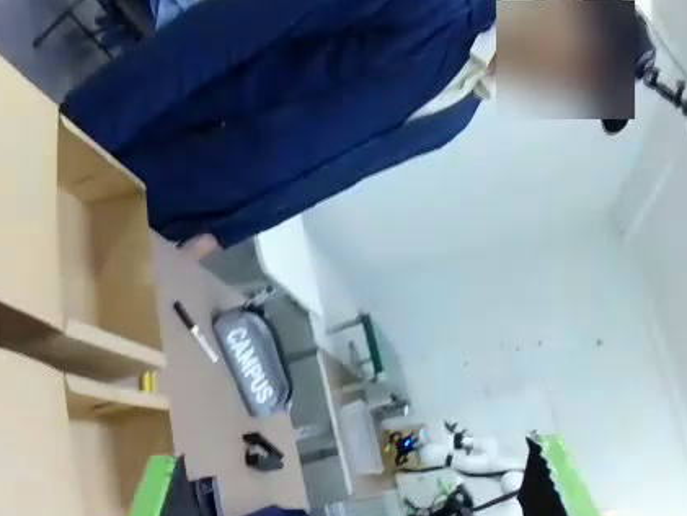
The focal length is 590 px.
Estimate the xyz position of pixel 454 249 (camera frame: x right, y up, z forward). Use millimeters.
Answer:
(725, 64, 3828)

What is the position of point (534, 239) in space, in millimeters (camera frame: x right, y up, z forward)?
(1290, 140, 3871)

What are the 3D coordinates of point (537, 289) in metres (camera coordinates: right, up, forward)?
(1.286, -0.197, 3.777)

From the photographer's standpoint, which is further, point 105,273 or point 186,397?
point 186,397

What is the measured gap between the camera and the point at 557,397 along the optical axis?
347.5cm

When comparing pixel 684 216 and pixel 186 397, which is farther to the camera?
pixel 684 216

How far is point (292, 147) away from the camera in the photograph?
35.92 inches

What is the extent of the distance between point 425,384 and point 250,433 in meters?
2.791

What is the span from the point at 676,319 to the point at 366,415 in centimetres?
212.5

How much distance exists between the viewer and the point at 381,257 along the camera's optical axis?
12.285ft

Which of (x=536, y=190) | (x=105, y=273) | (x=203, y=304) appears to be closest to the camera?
(x=105, y=273)

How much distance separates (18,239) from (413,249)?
133.34 inches

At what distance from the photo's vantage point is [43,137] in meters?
0.512

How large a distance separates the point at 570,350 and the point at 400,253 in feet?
4.139

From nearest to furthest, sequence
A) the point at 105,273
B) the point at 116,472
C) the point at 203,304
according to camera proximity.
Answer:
the point at 116,472 < the point at 105,273 < the point at 203,304

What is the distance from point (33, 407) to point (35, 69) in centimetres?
193.1

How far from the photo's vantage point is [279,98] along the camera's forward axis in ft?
2.858

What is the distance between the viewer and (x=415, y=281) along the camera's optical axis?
12.981 feet

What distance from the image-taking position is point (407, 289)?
12.952ft

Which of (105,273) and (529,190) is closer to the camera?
(105,273)

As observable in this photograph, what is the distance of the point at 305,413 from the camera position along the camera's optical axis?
2175mm

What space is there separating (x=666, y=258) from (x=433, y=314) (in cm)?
155.2

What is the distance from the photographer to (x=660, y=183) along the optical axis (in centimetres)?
313.6
